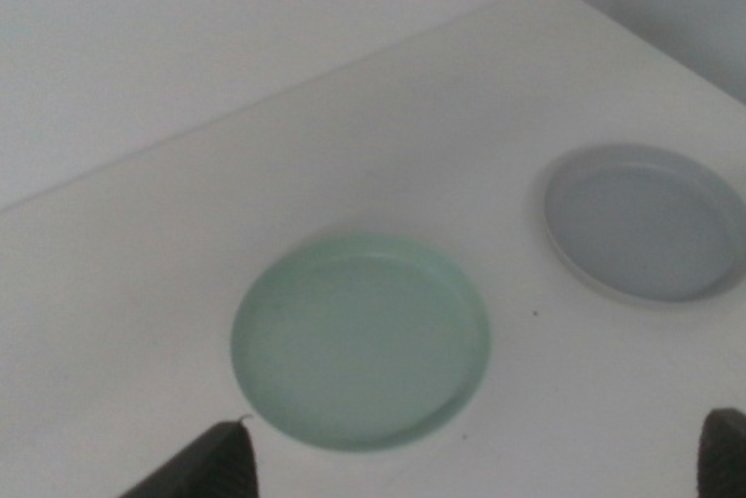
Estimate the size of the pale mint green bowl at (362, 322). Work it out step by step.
Actual span ≈ 19.2 cm
Edges: (232, 341), (489, 341)
Span in pixels = 489 − 232 = 257 px
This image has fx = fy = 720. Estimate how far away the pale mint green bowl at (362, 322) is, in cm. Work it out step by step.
Depth = focal length × actual span ÷ span in pixels = 720 × 19.2 ÷ 257 = 53.8 cm
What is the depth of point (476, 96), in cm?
76.7
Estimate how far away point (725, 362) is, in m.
0.569
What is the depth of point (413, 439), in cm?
49.8
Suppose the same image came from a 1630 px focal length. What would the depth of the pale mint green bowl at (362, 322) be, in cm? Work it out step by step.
Depth = focal length × actual span ÷ span in pixels = 1630 × 19.2 ÷ 257 = 121.8 cm
